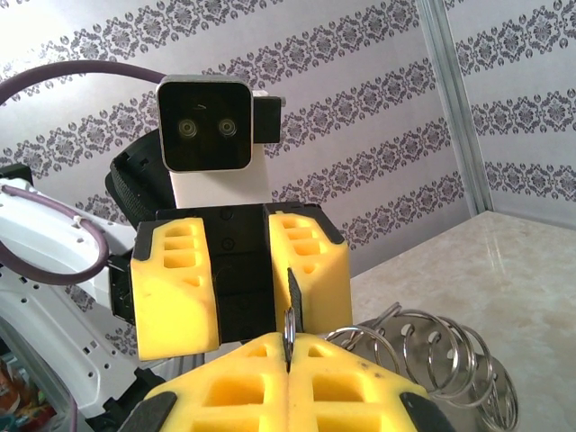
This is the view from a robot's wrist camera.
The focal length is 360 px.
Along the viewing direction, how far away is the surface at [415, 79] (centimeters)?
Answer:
That's 77.2 cm.
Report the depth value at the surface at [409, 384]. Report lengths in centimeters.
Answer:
Roughly 6.6 cm.
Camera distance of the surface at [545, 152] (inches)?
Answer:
Roughly 25.6 in.
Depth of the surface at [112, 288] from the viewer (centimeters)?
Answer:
Approximately 29.0 cm.
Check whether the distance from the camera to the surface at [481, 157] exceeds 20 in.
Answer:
yes
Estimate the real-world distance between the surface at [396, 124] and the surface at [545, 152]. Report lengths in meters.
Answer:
Looks like 0.286 m.
